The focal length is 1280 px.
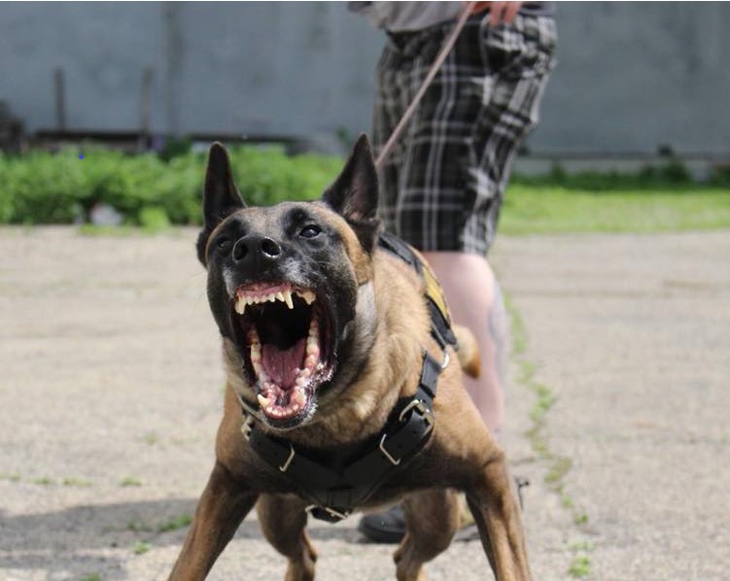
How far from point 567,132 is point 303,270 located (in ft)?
62.1

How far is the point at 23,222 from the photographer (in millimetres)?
12469

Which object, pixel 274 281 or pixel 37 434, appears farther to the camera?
pixel 37 434

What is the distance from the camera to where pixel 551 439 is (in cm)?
505

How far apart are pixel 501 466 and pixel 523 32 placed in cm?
158

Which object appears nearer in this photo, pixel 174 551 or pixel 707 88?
pixel 174 551

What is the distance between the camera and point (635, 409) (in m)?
5.59

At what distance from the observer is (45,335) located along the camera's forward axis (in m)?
7.39

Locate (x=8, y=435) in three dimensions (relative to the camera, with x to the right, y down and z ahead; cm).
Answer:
(-142, 58, 512)

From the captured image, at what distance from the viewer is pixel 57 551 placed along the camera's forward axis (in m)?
3.77

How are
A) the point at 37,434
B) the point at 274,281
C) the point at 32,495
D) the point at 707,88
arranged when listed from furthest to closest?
1. the point at 707,88
2. the point at 37,434
3. the point at 32,495
4. the point at 274,281

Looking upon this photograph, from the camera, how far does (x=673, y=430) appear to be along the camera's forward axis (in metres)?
5.20

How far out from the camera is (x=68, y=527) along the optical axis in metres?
4.02

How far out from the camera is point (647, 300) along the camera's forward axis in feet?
29.5

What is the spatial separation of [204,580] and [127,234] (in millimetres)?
9428

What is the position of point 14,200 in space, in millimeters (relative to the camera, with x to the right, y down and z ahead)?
(-3403, -872, 12438)

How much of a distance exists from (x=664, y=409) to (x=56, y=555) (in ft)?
9.47

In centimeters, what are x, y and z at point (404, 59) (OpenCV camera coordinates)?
(13, -73, 406)

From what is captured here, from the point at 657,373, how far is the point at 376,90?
112 inches

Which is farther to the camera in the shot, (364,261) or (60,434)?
(60,434)

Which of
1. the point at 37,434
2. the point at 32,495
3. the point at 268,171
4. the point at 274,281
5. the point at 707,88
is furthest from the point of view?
the point at 707,88

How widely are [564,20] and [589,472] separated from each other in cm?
1694

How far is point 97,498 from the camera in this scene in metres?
4.32
